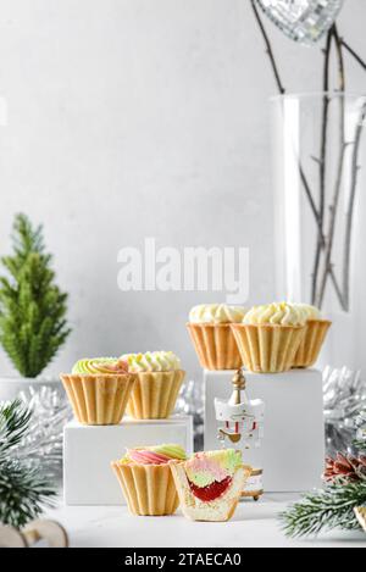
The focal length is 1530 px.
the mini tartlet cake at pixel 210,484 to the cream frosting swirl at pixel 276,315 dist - 0.20 m
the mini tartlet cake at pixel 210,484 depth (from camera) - 1.28 m
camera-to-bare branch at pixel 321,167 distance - 1.54 m
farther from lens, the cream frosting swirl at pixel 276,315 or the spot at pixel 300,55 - the spot at pixel 300,55
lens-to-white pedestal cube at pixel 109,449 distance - 1.37 m
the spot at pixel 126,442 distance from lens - 1.37 m
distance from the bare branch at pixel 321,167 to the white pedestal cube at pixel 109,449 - 0.38 m
